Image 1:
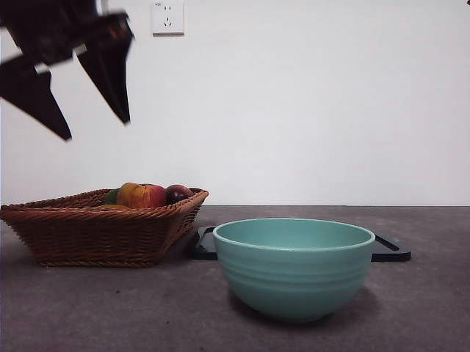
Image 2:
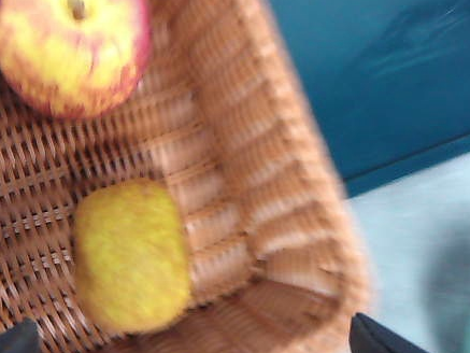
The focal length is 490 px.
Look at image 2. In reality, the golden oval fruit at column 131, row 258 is 5.0 cm wide.
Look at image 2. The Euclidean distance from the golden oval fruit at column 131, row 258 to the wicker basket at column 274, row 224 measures 8.0 cm.
